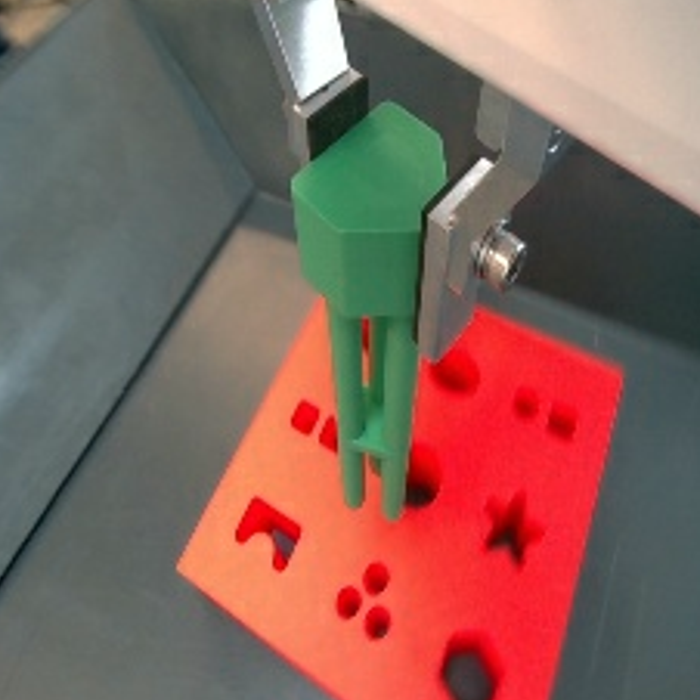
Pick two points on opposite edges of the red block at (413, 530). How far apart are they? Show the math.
Physical size: about 23.3 cm
Edge pixels: (221, 486), (577, 569)
Size in pixels = sqrt((577 - 221)^2 + (569 - 486)^2) = 366 px
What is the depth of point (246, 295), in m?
0.470
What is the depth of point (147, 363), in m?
0.450
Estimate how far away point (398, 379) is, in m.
0.162
